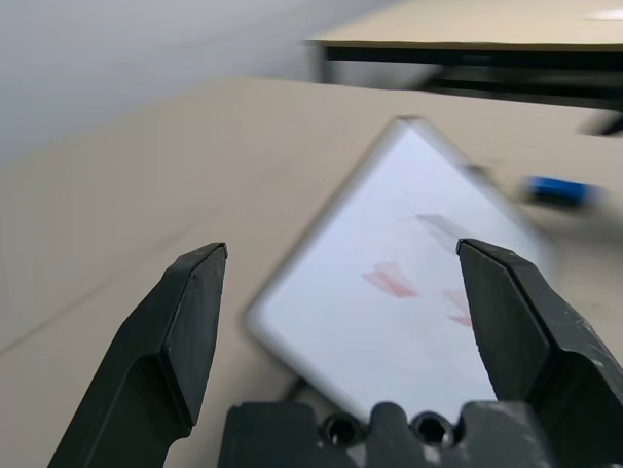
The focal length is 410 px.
further back: the whiteboard at 394,288 or pixel 62,461 - The whiteboard at 394,288
pixel 249,359 camera depth - 34 cm
depth gap pixel 575,174 vs pixel 55,352 - 18 cm
